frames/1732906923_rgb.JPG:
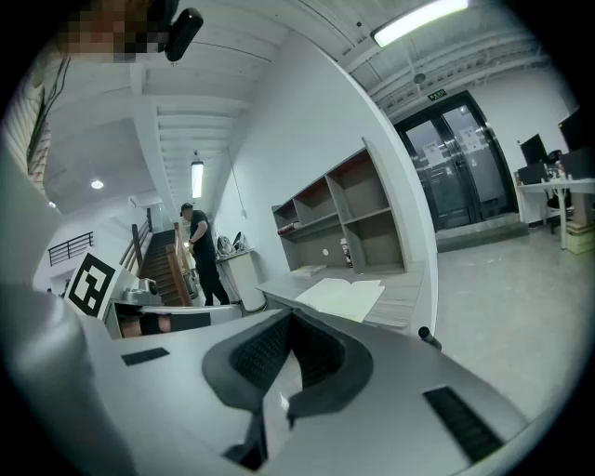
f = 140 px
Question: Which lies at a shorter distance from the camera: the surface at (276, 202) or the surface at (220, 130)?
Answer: The surface at (276, 202)

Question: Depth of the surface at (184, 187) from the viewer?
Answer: About 2.627 m

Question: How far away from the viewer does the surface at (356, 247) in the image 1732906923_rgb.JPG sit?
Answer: About 0.713 m

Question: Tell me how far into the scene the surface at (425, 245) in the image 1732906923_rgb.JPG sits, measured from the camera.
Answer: About 0.504 m

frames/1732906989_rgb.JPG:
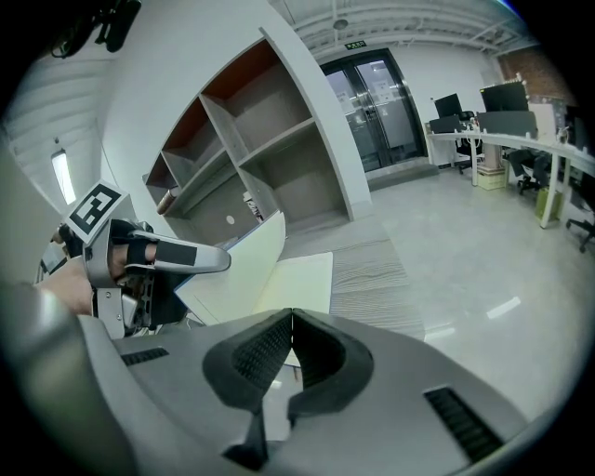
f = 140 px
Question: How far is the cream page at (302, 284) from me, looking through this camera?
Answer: About 0.251 m

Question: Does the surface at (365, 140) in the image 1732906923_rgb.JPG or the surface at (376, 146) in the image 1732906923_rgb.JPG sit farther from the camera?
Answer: The surface at (376, 146) in the image 1732906923_rgb.JPG

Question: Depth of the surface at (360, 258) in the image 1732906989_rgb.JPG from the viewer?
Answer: About 0.239 m

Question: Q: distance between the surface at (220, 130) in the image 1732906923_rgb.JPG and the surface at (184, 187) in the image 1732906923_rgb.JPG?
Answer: About 1.772 m

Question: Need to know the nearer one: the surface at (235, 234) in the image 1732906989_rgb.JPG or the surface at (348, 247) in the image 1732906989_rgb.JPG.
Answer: The surface at (348, 247) in the image 1732906989_rgb.JPG

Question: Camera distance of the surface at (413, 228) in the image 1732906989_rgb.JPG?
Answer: About 1.181 m

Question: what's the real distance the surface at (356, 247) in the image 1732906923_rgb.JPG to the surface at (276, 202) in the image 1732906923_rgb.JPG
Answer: About 0.894 m

